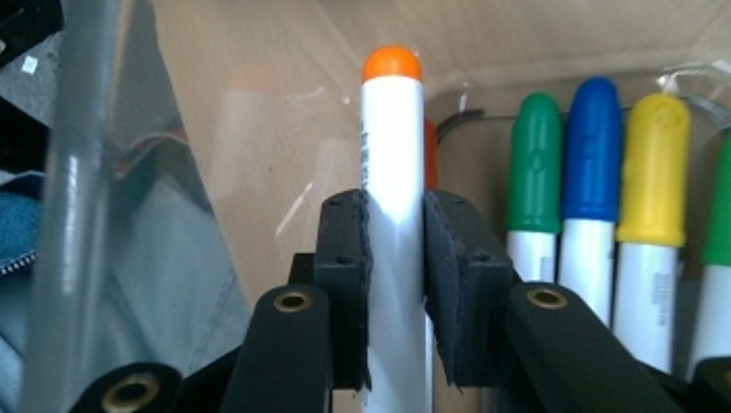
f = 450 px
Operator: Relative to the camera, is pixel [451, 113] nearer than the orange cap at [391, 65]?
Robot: No
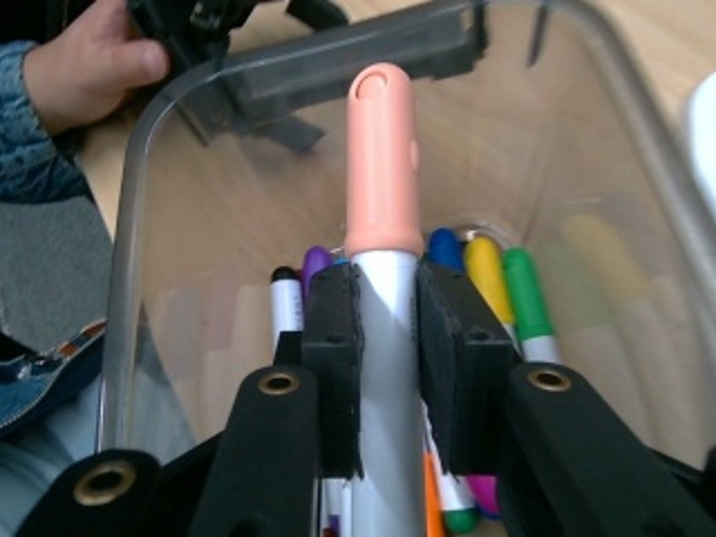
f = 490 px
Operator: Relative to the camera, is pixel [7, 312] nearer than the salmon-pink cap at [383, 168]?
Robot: No
